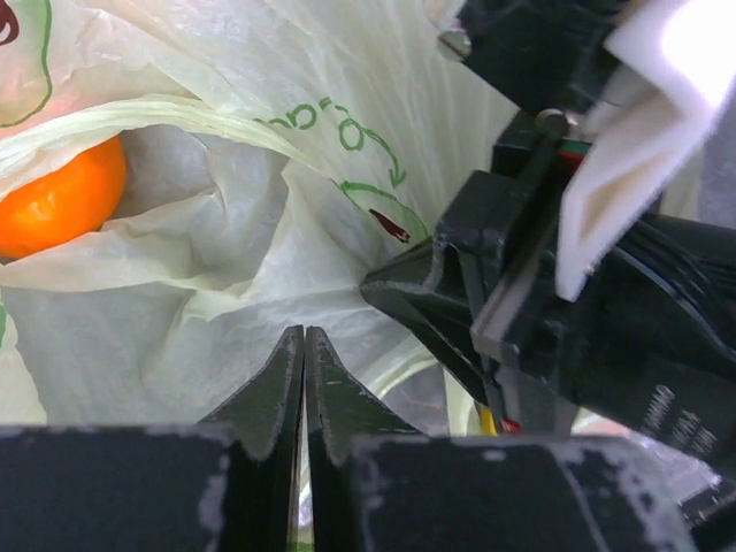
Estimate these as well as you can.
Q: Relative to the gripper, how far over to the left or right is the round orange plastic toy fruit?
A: Left: 9 cm
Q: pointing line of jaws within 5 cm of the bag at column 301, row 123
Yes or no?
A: Yes
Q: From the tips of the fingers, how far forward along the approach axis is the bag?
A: 7 cm
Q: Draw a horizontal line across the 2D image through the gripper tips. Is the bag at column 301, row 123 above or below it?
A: Above
